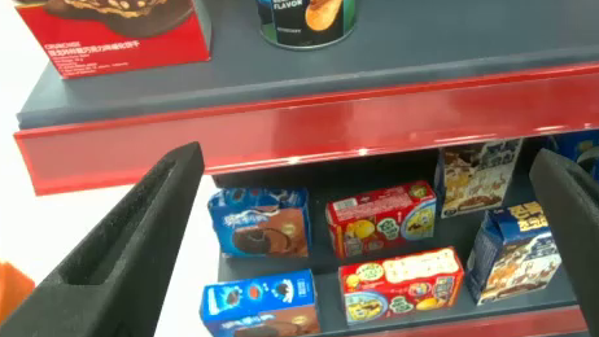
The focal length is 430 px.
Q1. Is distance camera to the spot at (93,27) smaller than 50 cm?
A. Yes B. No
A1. A

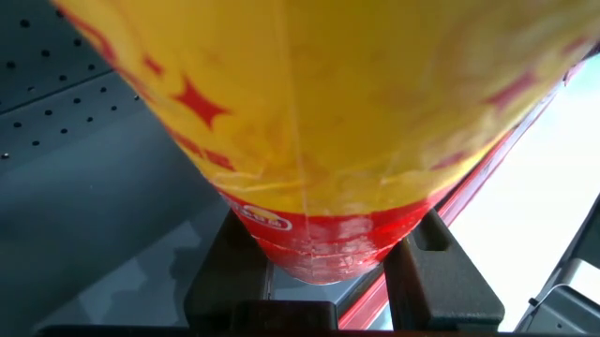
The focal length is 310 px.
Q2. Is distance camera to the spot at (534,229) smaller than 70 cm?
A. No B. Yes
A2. B

